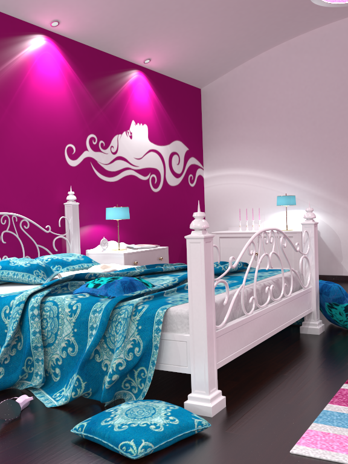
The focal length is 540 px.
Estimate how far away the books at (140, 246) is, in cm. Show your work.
Edge pixels: (126, 246), (159, 245)
Real span ≈ 33.3 cm
Apparent span = √((159 - 126)² + (246 - 245)²) = 33 px
Distance = focal length × real span / apparent span = 540 × 33.3 / 33 = 544.9 cm
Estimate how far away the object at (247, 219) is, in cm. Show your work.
Edge pixels: (253, 208), (253, 230)
Real span ≈ 28.0 cm
Apparent span = 230 - 208 = 22 px
Distance = focal length × real span / apparent span = 540 × 28.0 / 22 = 687.3 cm
